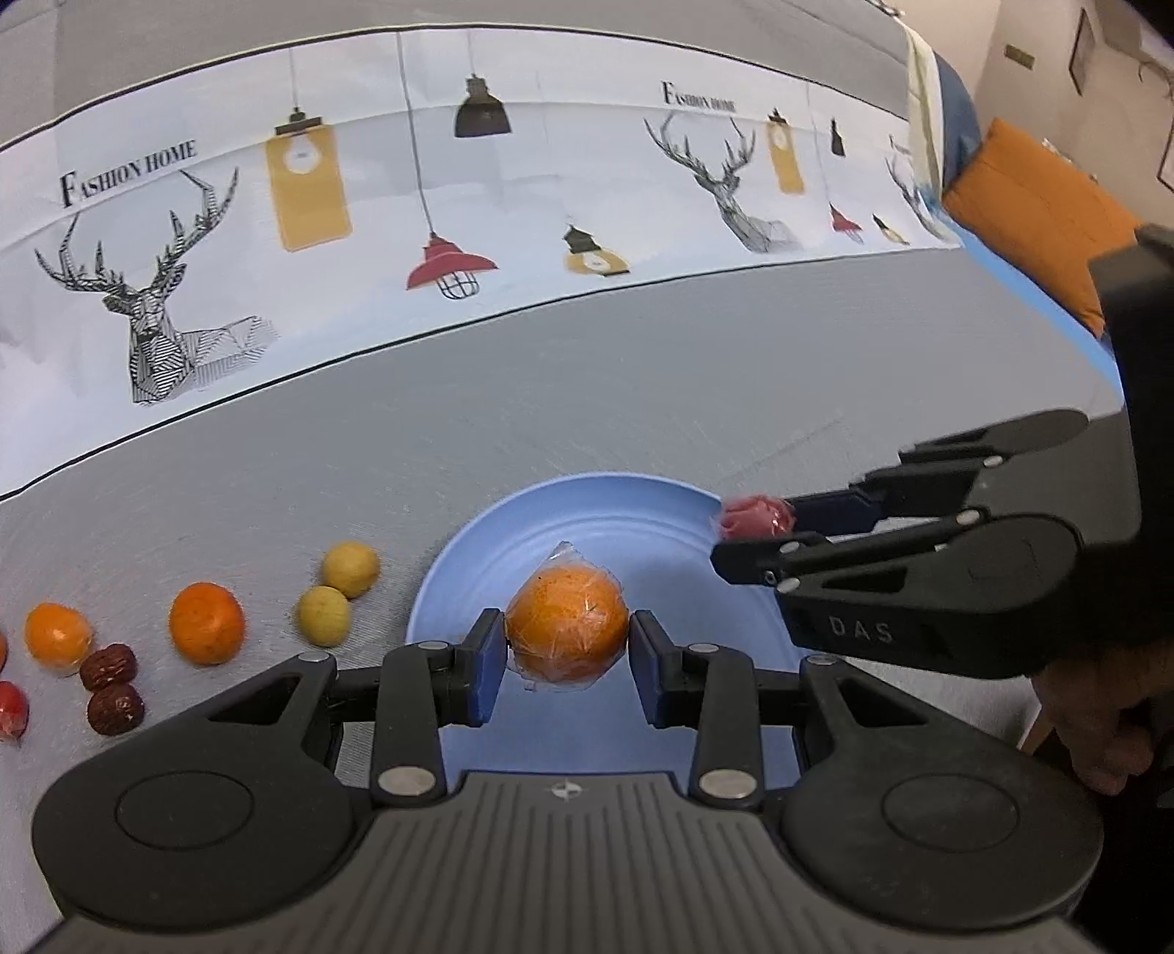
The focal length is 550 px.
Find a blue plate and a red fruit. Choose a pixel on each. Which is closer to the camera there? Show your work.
Blue plate: at (646, 528), depth ≈ 28.8 cm
Red fruit: at (748, 518), depth ≈ 21.3 cm
Comparison: 21.3 < 28.8
Answer: red fruit
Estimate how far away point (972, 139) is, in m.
0.943
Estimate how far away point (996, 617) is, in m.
0.087
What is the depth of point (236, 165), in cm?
33.2
